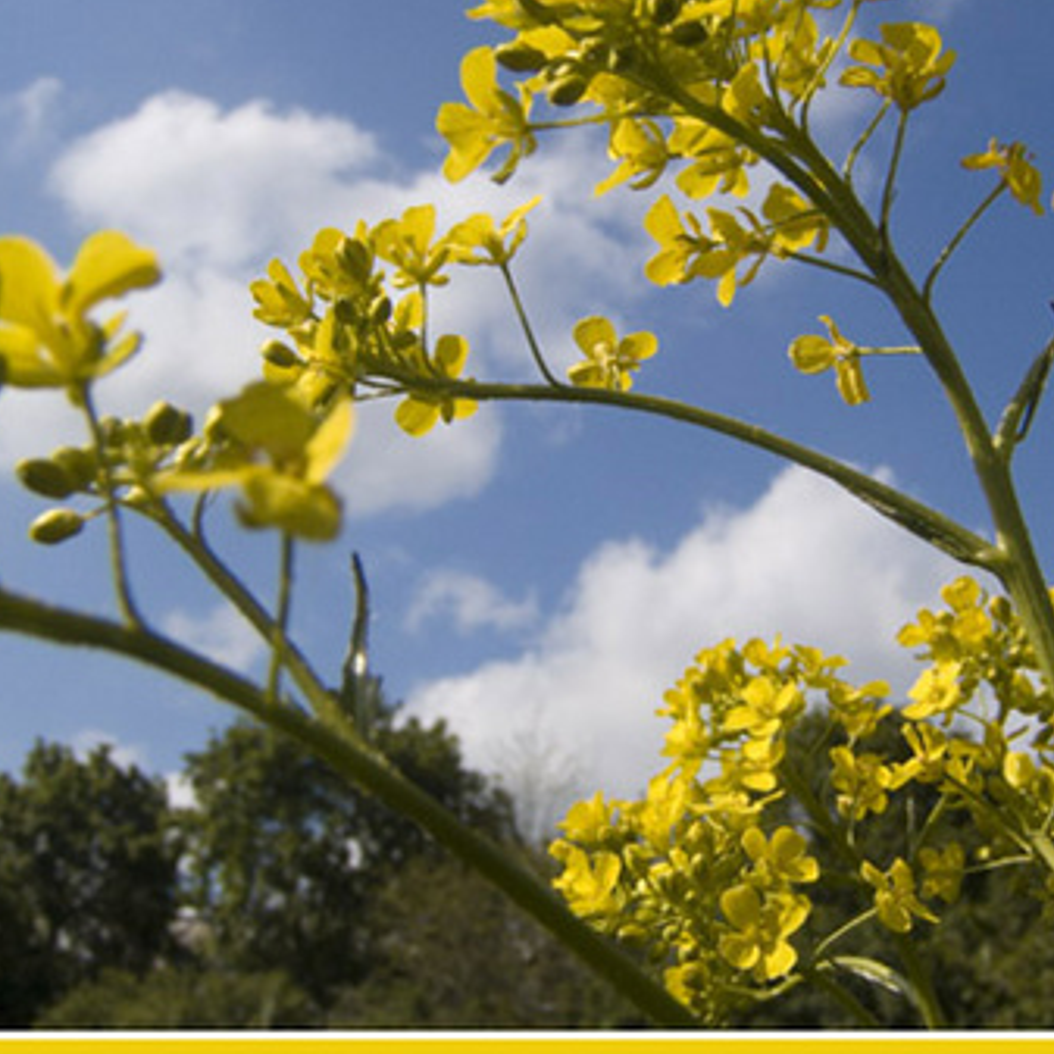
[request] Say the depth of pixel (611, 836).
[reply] Approximately 0.286 m.
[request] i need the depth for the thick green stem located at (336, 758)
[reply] Approximately 0.128 m.
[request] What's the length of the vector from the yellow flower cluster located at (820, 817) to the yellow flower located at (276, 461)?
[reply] Approximately 0.191 m.
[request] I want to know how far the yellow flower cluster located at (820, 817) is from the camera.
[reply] Approximately 0.289 m.
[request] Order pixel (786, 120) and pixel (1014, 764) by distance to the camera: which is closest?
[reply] Pixel (786, 120).
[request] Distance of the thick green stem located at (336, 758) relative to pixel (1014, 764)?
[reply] Approximately 0.168 m.
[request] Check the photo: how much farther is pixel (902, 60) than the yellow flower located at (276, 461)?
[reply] Approximately 0.097 m.
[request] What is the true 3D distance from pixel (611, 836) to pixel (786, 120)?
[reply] Approximately 0.135 m.
